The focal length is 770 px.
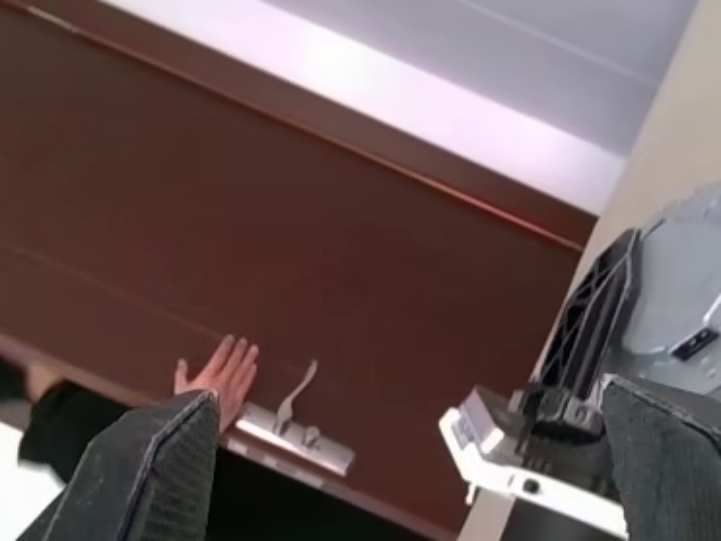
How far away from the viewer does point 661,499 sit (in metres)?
0.086

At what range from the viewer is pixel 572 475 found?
269 millimetres

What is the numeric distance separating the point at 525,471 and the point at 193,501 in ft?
0.684

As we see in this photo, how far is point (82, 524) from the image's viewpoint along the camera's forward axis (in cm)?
6.7

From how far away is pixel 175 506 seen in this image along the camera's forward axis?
7.9 cm

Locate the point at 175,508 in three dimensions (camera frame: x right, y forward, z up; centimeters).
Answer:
(-1.9, 7.9, -2.5)

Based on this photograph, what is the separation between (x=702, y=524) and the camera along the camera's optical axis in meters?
0.076

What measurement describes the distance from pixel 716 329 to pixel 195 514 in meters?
0.211

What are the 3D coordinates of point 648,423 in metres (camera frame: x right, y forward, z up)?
(0.034, 0.091, -0.018)

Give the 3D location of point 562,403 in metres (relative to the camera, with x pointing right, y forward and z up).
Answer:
(0.073, 0.277, -0.048)

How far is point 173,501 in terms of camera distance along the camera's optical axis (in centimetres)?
7.8

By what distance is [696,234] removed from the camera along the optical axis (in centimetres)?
27.2

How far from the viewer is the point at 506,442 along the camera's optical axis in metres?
0.279

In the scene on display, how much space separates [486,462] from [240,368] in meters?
0.763

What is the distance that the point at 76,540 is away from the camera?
6.5 centimetres
